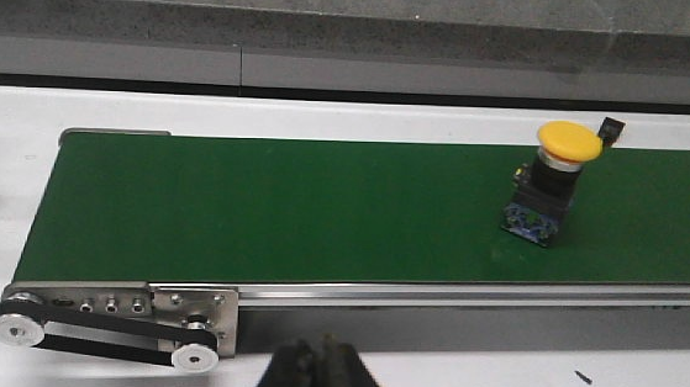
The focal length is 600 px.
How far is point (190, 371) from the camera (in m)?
0.367
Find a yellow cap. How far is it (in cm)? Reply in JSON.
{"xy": [568, 141], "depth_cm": 38.0}
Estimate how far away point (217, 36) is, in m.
0.584
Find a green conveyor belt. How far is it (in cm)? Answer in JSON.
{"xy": [152, 208], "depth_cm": 39.8}
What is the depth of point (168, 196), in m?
0.408
